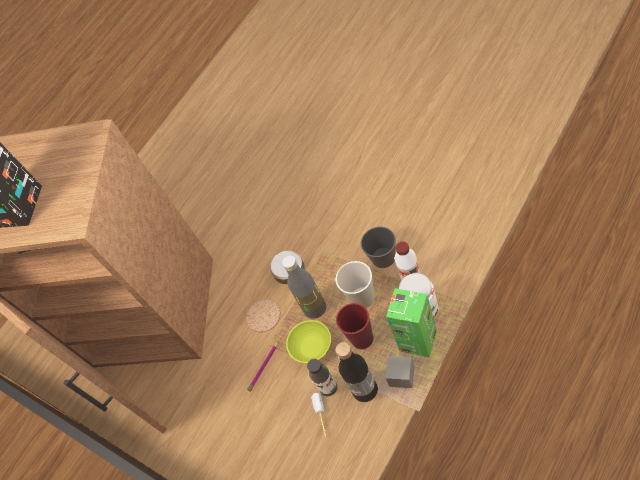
The image puts the bottle located at 304,289 at a depth of 1.68 meters.
From the look of it, point 193,287 is 1.82 meters from the camera.
In this image, the depth of the cup located at 356,281 is roughly 1.79 meters.
The estimated depth of the bowl located at 308,341 from the camera is 1.77 meters.
The distance from the camera to point 165,209 comes out to 1.71 meters.
